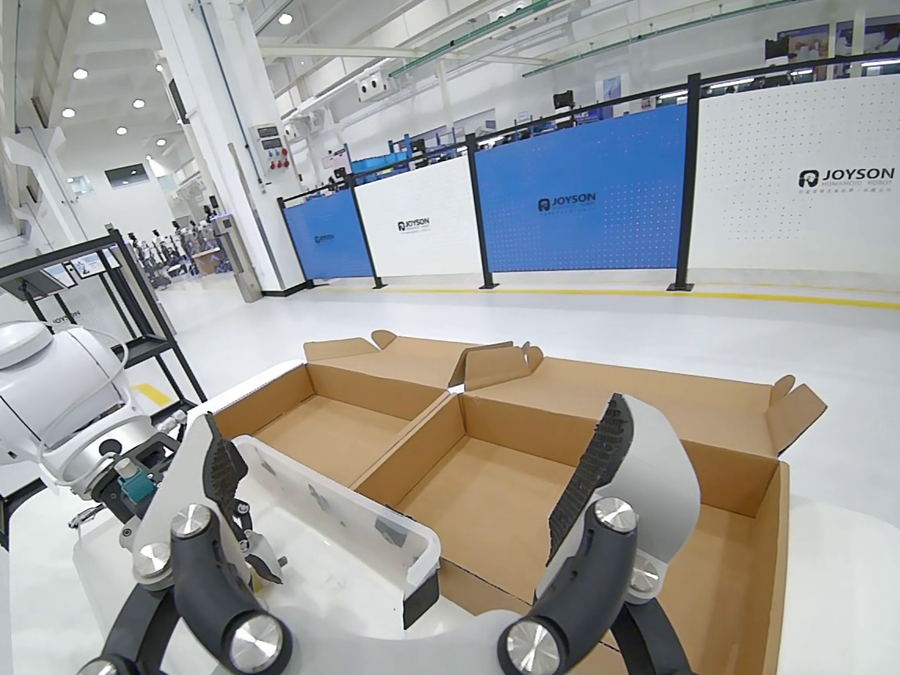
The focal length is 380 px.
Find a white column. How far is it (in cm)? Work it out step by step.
Pixel: (228, 97)
Endpoints: (196, 143), (279, 117)
Apparent span = sqrt((279 - 196)**2 + (143 - 117)**2) = 87 px
True span ~ 85.5 cm
Depth = focal length * true span / apparent span = 380 * 85.5 / 87 = 373.4 cm
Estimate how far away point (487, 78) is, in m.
4.700
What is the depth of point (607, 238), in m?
2.588
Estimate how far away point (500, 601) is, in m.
0.266
